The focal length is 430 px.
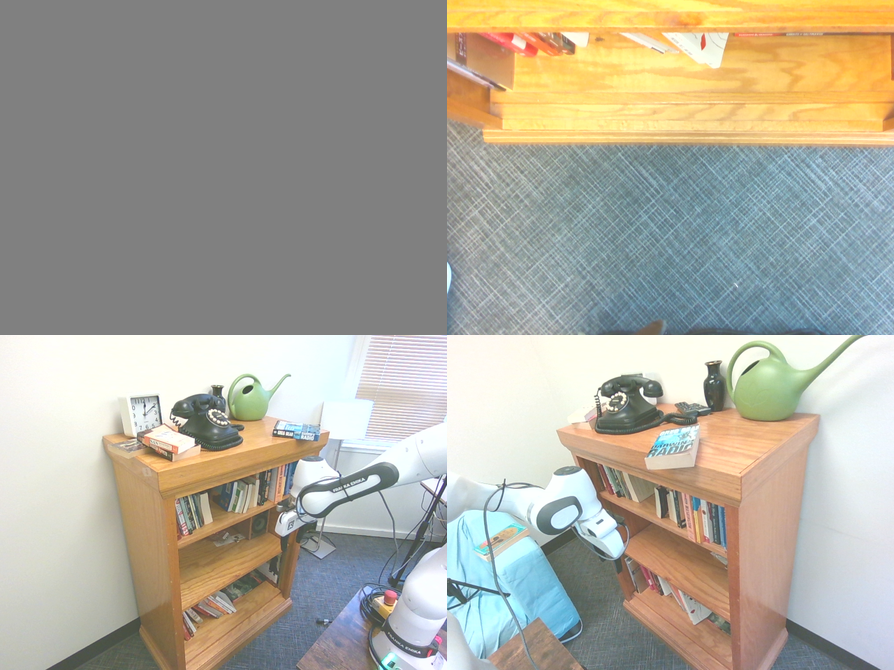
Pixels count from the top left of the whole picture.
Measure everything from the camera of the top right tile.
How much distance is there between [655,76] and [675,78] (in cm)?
4.0

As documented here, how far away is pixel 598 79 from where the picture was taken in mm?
814

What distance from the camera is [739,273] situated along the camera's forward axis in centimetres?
90.7

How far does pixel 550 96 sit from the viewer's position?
2.686 feet

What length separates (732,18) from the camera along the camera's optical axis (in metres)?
0.440

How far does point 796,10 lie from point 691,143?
17.84 inches

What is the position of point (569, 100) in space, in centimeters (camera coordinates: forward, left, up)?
(82.0, 19.3, 12.8)

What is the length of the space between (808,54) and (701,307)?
0.548 metres

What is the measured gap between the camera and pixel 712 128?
0.814m

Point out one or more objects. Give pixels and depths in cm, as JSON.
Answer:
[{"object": "shelf", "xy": [683, 115], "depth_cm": 81.5}]

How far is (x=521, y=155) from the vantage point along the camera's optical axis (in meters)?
0.922

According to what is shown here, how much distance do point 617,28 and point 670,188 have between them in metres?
0.509

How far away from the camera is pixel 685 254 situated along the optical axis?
91.1 centimetres

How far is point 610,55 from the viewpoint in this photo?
2.663 feet

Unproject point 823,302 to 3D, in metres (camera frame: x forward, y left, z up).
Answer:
(0.901, -0.317, -0.280)
